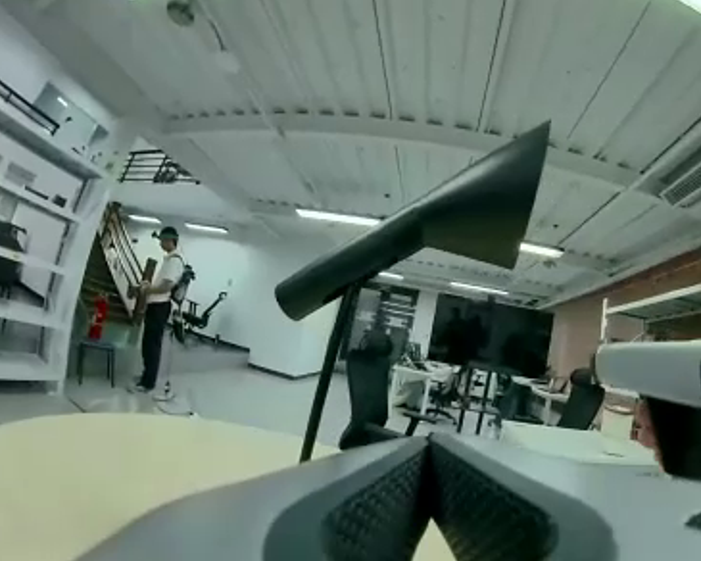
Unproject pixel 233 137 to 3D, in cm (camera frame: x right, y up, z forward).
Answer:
(-145.5, 168.6, 336.7)

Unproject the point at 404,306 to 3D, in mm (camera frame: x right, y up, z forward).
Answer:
(994, -489, 5385)

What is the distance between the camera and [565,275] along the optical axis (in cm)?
430.2

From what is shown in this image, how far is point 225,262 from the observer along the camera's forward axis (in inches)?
245.18

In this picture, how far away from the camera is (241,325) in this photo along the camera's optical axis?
5.942 metres

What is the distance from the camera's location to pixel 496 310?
9.033 feet

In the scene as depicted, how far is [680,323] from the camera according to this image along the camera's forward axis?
1783mm

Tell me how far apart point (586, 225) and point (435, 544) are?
374.8cm

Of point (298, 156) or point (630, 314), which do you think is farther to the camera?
point (298, 156)

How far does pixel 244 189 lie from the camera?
483.2 centimetres

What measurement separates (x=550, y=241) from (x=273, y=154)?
155.57 inches

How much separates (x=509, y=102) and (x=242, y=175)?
3.777m

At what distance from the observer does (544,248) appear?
9.786 ft

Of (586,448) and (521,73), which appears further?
(521,73)

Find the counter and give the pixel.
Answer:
[24, 490]

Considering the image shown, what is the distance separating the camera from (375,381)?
1.938 metres

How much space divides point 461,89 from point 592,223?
231.3cm

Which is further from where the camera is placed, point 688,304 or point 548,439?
point 688,304
